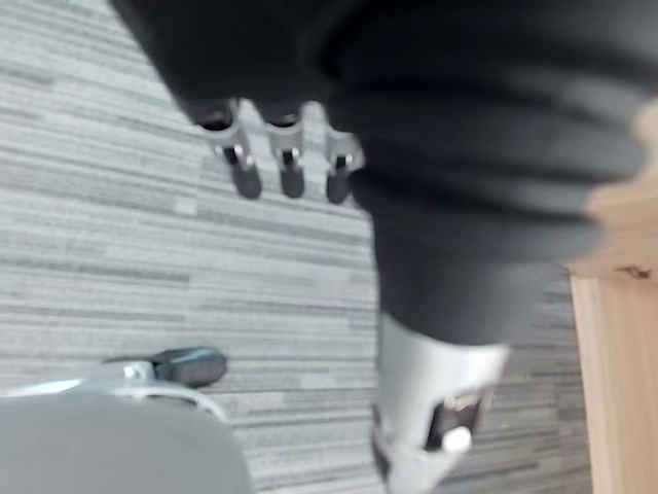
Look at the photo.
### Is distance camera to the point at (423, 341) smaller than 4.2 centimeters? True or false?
False.

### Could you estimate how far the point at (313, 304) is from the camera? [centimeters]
Approximately 64.4 centimeters.

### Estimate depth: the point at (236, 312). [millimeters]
Approximately 590 millimeters.

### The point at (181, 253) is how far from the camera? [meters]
The point at (181, 253) sits about 0.576 meters away.

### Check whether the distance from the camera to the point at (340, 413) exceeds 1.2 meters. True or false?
False.

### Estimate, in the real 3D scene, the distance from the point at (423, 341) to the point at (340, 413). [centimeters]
It's about 64.4 centimeters.

